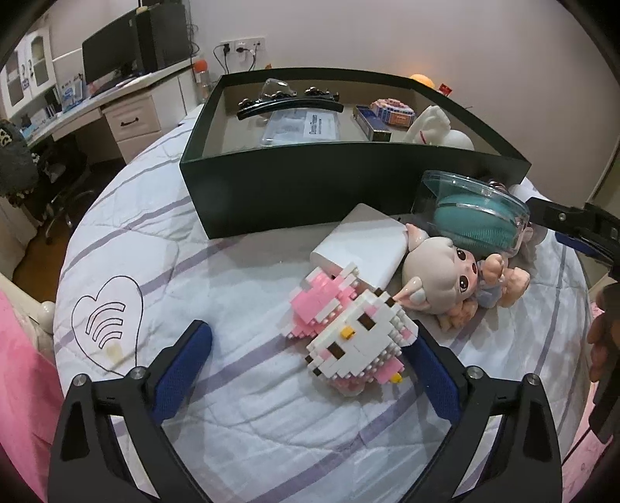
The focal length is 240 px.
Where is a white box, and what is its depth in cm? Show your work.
Pixel: (364, 244)
Opposite edges: (332, 230), (397, 267)
Size in pixels = sqrt((397 - 332)**2 + (267 - 230)**2) = 75 px
Actual size ~ 3.7 cm
Distance from the camera = focal length * actual size / size in pixels = 240 * 3.7 / 75 = 11.8 cm
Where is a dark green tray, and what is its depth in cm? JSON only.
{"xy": [310, 182], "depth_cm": 11.8}
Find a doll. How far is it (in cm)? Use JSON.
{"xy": [446, 270], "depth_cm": 9.2}
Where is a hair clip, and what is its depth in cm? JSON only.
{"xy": [286, 104], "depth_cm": 17.3}
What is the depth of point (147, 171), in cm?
17.9
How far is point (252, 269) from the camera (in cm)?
12.4
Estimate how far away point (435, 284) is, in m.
0.094
